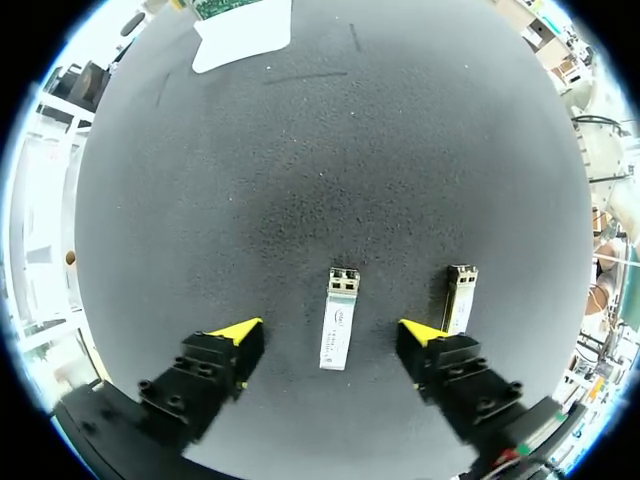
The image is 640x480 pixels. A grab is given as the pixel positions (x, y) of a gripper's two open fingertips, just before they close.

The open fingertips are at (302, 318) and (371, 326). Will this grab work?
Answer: Yes

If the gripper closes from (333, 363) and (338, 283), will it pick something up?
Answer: No

